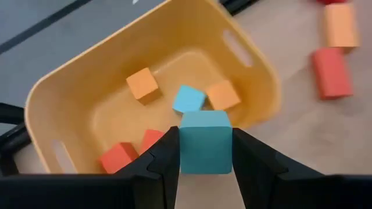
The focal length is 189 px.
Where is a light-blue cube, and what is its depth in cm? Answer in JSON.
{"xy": [204, 142], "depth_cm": 10.3}
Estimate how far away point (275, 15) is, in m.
0.257
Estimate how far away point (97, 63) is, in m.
0.193
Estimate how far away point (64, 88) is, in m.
0.193
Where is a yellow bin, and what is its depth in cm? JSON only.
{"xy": [69, 87], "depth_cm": 19.7}
